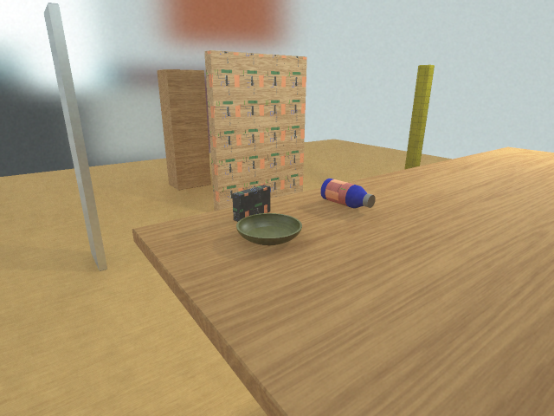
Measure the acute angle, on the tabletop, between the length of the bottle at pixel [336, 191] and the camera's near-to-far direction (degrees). 40 degrees
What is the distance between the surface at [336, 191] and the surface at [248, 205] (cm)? 22 centimetres
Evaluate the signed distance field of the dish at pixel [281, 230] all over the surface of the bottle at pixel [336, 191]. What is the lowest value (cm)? 17 centimetres
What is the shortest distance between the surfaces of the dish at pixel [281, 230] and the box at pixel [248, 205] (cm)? 3 centimetres
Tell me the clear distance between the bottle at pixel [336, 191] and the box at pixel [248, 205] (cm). 14 centimetres
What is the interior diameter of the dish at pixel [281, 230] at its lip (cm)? 12 centimetres
